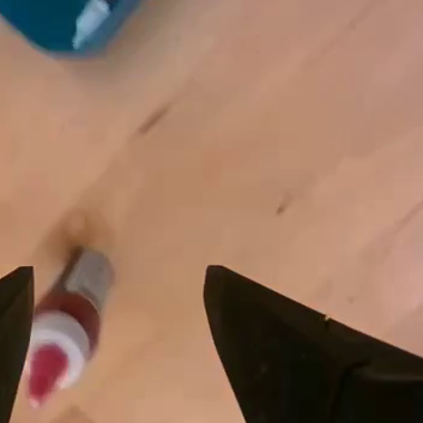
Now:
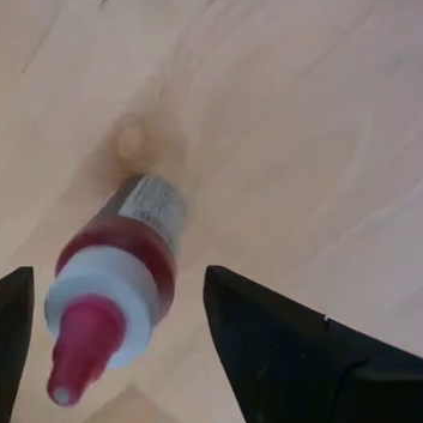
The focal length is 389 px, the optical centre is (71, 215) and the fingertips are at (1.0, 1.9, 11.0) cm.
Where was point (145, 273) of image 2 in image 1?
[81, 331]
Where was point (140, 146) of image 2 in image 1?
[83, 229]
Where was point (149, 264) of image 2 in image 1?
[83, 324]
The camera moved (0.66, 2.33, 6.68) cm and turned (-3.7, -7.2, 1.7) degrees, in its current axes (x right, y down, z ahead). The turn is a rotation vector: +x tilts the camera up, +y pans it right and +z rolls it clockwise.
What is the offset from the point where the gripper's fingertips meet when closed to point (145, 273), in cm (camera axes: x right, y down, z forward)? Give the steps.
Match in image 1: (81, 331)
Lens distortion: small
Without the rotation = (81, 331) rotated by (3.7, 7.2, -1.7) degrees = (133, 304)
Disparity in y = 304 - 273 = 31 px
Pixels from centre = 304 - 215 = 89 px
Depth = (focal length × move down - pixels from centre × move ahead) / disparity = (389 × 2.33 - 89 × 6.68) / 31 = (906.37 - 594.52) / 31 = 311.85 / 31 = 10.1 cm
Right of the camera = (x - centre x) × depth / focal length = (145 - 71) × 10.1 / 389 = 1.9 cm
Down from the camera = (y - centre y) × depth / focal length = (273 - 215) × 10.1 / 389 = 1.5 cm
From the fingertips = (right, down, depth) - fingertips = (1.9, 1.5, 10.1) - (1.0, 1.9, 11.0) = (0.9, -0.4, -0.9) cm
Between the fingers? yes
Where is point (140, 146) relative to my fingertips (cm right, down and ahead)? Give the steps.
Match in image 1: (83, 229)
Lens distortion: small
Without the rotation = (83, 229) rotated by (3.7, 7.2, -1.7) degrees = (132, 203)
Disparity in y = 203 - 146 = 57 px
Pixels from centre = 203 - 215 = -12 px
Depth = (focal length × move down - pixels from centre × move ahead) / disparity = (389 × 2.33 - (-12) × 6.68) / 57 = (906.37 - (-80.16)) / 57 = 986.53 / 57 = 17.3 cm
Right of the camera = (x - centre x) × depth / focal length = (140 - 71) × 17.3 / 389 = 3.1 cm
Down from the camera = (y - centre y) × depth / focal length = (146 - 215) × 17.3 / 389 = -3.1 cm
From the fingertips = (right, down, depth) - fingertips = (3.1, -3.1, 17.3) - (1.0, 1.9, 11.0) = (2.1, -5.0, 6.3) cm
Between the fingers? no
